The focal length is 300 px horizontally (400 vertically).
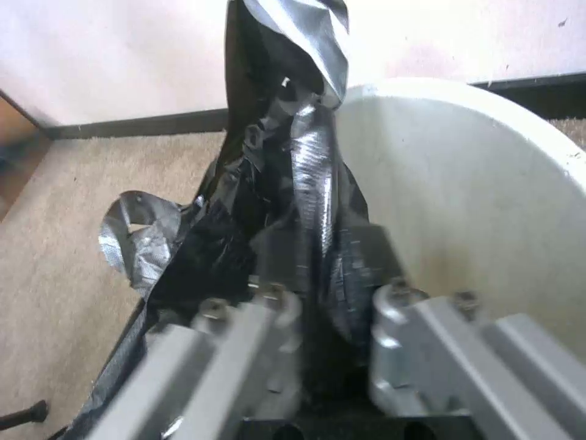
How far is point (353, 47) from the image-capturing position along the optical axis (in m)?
0.48

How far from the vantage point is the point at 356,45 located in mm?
476

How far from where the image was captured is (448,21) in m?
0.40
